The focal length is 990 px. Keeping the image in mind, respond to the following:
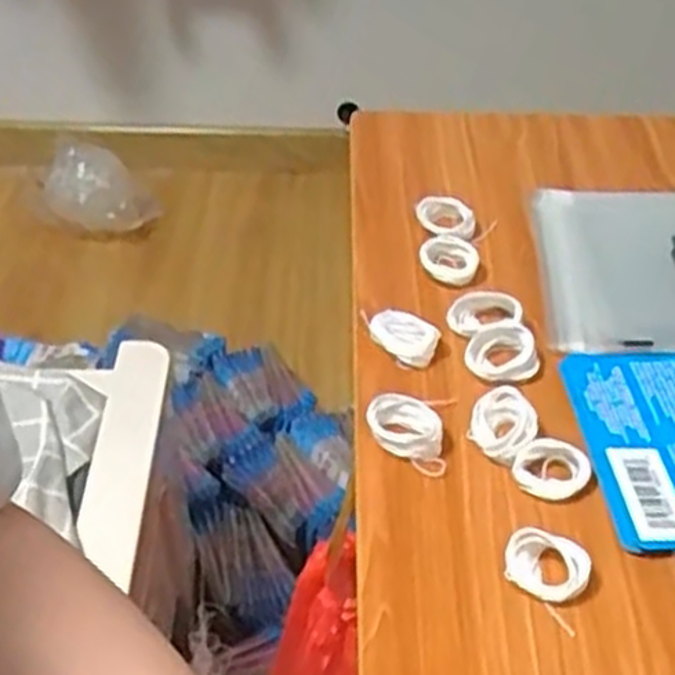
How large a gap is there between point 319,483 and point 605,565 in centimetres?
90.5

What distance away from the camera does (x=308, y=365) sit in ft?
6.403

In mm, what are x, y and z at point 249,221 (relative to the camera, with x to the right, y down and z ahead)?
(-175, -232, 2005)

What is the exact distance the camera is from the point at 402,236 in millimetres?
566

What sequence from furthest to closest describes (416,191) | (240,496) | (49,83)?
(49,83) → (240,496) → (416,191)

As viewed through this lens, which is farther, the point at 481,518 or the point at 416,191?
the point at 416,191

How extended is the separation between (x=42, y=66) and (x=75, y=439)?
3.850ft

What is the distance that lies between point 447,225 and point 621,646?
27.4 centimetres

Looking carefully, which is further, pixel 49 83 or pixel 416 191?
pixel 49 83

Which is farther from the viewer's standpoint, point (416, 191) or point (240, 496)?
point (240, 496)

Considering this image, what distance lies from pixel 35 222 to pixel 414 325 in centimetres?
157.0

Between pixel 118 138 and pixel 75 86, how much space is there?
0.141 m

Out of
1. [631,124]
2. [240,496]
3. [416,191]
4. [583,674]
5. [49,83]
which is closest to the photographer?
[583,674]

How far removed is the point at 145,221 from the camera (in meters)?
1.843

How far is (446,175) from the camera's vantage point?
62.2cm

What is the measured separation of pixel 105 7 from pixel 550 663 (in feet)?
5.451

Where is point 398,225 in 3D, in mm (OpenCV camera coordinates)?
(35, -65, 576)

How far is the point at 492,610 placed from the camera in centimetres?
39.0

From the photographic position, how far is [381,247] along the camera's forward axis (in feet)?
1.863

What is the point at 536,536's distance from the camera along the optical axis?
1.310 feet

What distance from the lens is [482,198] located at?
603 mm

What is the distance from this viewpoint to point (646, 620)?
0.385 m

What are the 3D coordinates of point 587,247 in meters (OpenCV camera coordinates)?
(0.145, -0.052, 0.568)
